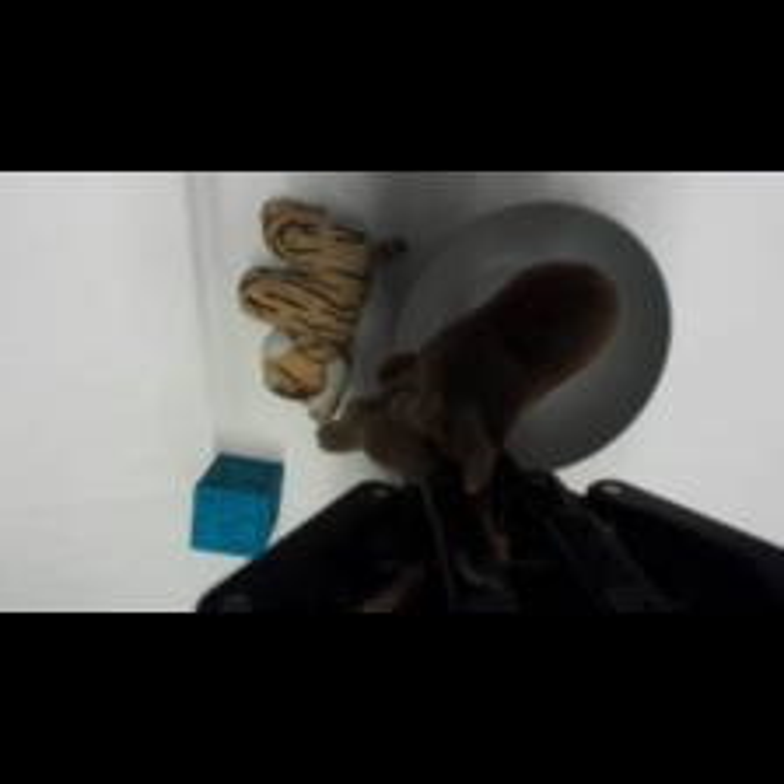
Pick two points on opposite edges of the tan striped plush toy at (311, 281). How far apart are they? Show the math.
Physical size ≈ 12.0 cm
Edges: (268, 384), (337, 220)
Size in the image = √((337 - 268)² + (384 - 220)²) = 178 px
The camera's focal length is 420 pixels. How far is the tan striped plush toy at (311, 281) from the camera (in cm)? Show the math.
Depth = focal length × physical size / size in the image = 420 × 12.0 / 178 = 28.3 cm
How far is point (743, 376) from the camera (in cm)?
34.6
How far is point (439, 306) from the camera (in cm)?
30.1
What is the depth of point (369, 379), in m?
0.34
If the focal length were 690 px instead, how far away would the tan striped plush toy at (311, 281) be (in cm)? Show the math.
Depth = focal length × physical size / size in the image = 690 × 12.0 / 178 = 46.5 cm
